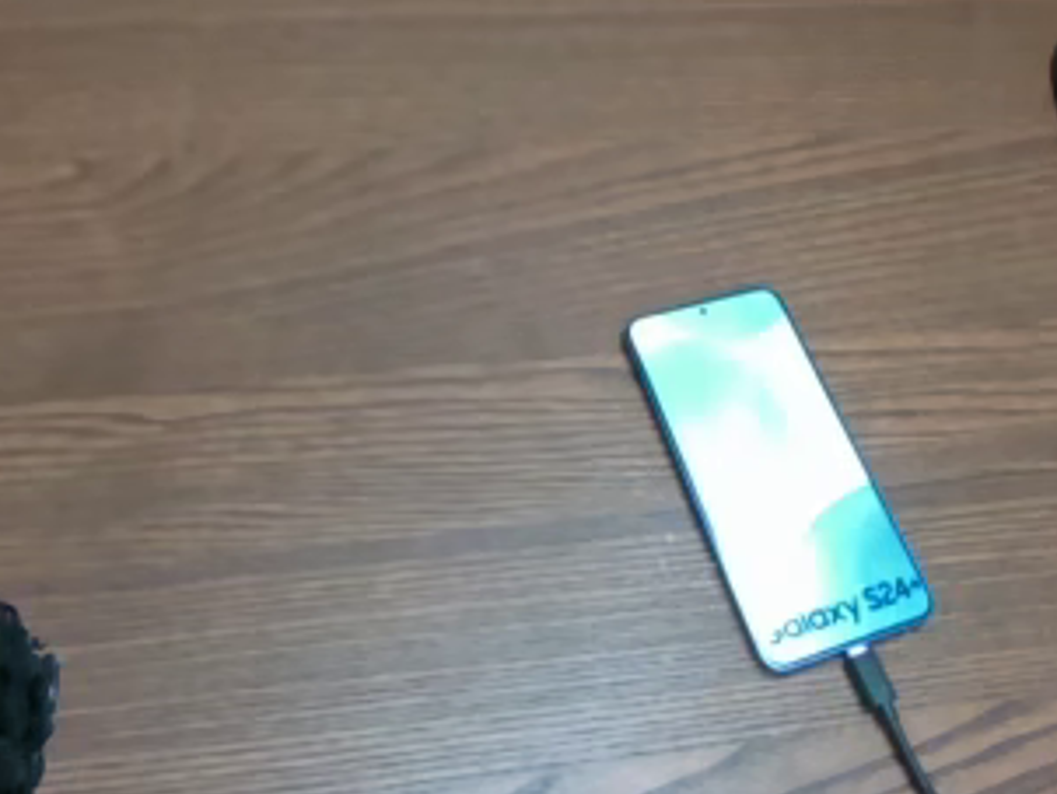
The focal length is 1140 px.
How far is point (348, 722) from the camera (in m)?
0.396
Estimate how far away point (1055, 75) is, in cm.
64.4
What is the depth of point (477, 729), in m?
0.401
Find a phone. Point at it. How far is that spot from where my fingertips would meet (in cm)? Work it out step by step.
Where the fingertips would meet: pixel (582, 666), depth ≈ 9.5 cm
Phone: pixel (796, 522), depth ≈ 45.6 cm
Ahead = object depth - fingertip depth = 45.6 - 9.5 = 36.1 cm
Right of the fingertips ≈ 8.2 cm
Down from the fingertips ≈ 7.0 cm
Total distance = sqrt(ahead^2 + right^2 + down^2) = sqrt(36.1^2 + 8.2^2 + 7.0^2) = 37.7 cm
